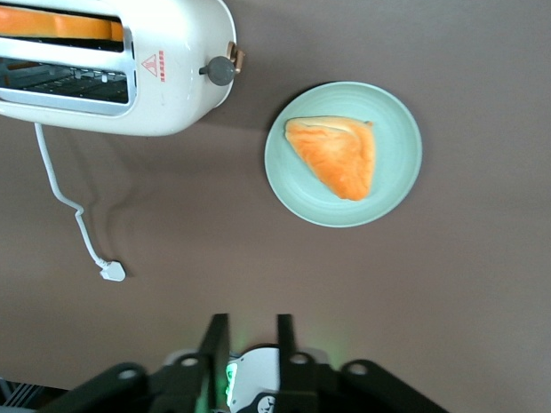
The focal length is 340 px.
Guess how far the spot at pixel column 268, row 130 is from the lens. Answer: 45.8 cm
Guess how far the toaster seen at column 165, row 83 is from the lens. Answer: 28.3 cm
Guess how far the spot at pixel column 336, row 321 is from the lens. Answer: 60.5 cm
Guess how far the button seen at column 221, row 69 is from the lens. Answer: 29.3 cm
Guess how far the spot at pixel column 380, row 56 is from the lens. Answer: 40.4 cm
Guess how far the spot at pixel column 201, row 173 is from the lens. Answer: 49.8 cm
